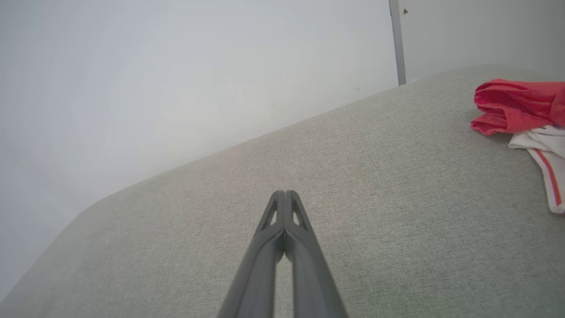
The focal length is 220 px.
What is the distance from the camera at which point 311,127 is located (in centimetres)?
38.5

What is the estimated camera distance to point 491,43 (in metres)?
0.498

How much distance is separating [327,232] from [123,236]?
335 mm

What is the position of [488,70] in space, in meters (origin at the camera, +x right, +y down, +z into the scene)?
(0.327, -0.139, 0.332)

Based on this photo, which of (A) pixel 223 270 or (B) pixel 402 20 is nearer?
(A) pixel 223 270

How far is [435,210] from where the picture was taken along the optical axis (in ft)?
0.609

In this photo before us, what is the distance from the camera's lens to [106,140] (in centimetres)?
60.6

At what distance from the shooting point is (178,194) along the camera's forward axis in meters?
0.378

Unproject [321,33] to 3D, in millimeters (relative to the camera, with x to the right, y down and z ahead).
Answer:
(93, -294, 508)

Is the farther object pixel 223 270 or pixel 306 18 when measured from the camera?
pixel 306 18

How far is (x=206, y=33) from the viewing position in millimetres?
512

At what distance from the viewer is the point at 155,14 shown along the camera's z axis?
0.487 metres

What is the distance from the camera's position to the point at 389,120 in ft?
1.018

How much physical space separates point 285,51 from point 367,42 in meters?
0.194

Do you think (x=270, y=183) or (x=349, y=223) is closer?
(x=349, y=223)

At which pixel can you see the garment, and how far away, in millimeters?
[514,106], 201 millimeters

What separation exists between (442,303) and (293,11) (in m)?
0.554

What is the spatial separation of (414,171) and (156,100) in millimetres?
613
